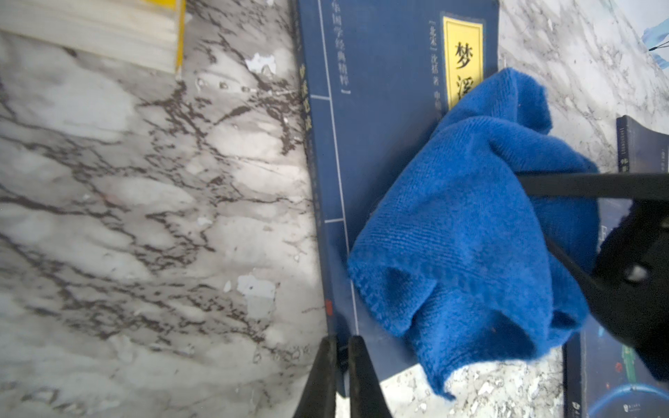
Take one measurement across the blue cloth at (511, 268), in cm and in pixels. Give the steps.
Physical size ≈ 9.7 cm
Endpoints: (419, 153), (567, 337)
Size in the image = sqrt((567 - 419)^2 + (337 - 153)^2) = 236 px
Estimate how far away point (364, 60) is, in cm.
11.2
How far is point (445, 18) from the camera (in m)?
0.143
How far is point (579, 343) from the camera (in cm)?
18.6
